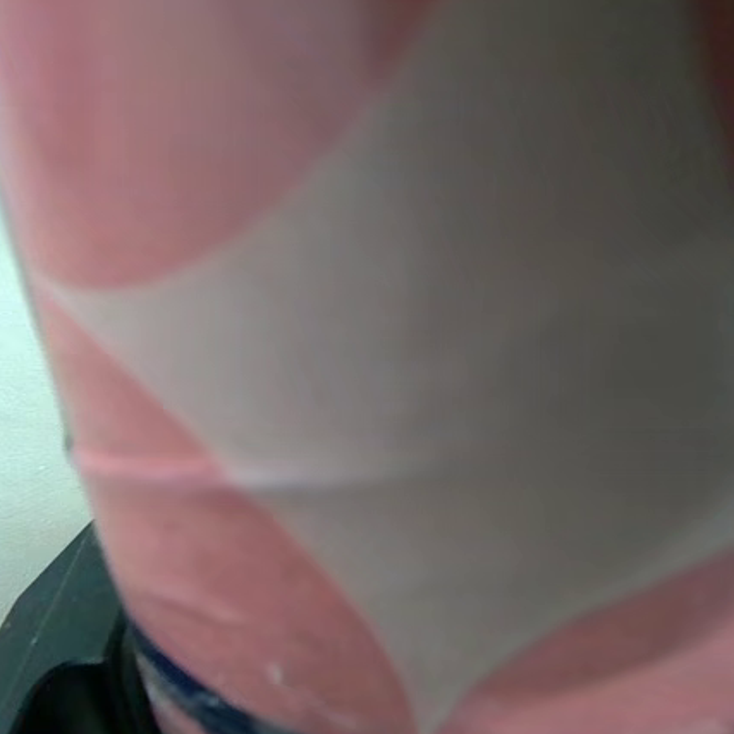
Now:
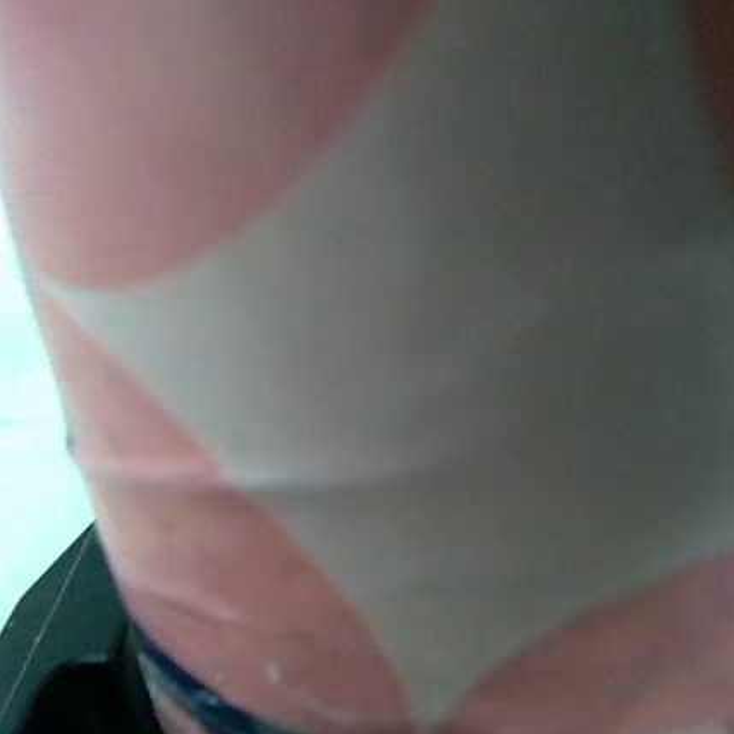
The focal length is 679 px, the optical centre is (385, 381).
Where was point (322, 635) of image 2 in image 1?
moved
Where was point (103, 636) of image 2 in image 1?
on the gripper
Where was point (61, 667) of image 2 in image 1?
on the gripper
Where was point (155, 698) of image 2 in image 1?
on the gripper
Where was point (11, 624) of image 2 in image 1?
on the gripper
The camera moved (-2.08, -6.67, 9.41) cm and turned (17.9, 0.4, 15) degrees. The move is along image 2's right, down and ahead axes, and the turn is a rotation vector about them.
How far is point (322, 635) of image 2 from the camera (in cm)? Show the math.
Same point in image 1: it moved, so can't triangulate
Depth by eye ≈ 5.0 cm
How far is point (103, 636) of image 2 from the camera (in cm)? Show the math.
Same point in image 1: it moves with the camera, so can't triangulate
Depth by eye ≈ 6.2 cm
